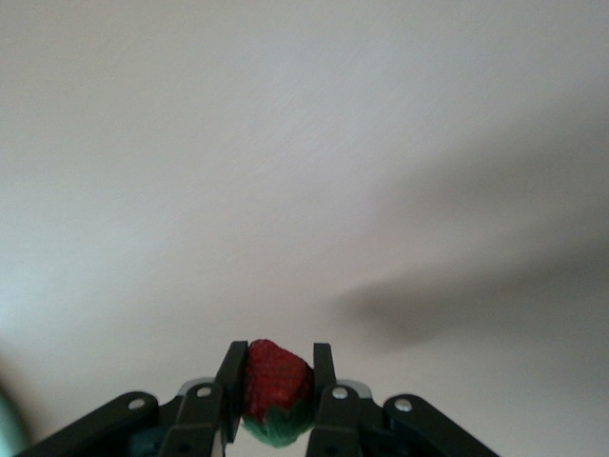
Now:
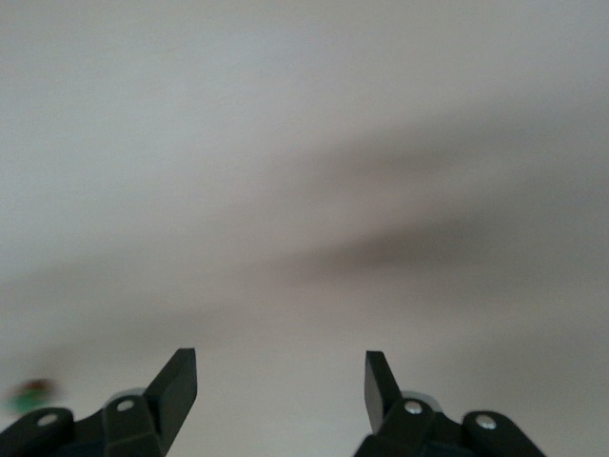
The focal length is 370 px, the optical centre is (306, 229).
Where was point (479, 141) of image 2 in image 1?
out of view
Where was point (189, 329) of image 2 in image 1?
[425, 273]
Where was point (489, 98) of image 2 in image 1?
out of view
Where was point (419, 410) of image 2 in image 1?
on the gripper
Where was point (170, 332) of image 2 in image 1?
[392, 282]
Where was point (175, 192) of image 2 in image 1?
[389, 23]
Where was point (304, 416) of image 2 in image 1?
out of view
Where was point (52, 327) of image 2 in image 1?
[223, 289]
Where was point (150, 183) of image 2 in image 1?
[347, 19]
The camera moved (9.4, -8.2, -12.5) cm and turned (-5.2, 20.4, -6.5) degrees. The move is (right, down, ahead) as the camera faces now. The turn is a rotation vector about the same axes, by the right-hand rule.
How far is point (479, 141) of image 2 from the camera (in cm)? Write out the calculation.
Match in image 1: out of view, so can't triangulate
Depth by eye ≈ 27.2 cm
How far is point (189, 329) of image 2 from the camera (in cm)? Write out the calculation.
Match in image 1: (425, 273)
Lens distortion: small
Corrected for the turn = (425, 273) rotated by (5.2, -20.4, 6.5) degrees = (286, 243)
Parallax in x = 286 − 189 = 97 px
Pixels from centre = 286 − 306 = -20 px
Depth = (focal length × move right − pixels from centre × move ahead) / parallax = (370 × 9.4 − (-20) × (-12.5)) / 97 = (3478 − 250) / 97 = 3228 / 97 = 33.3 cm
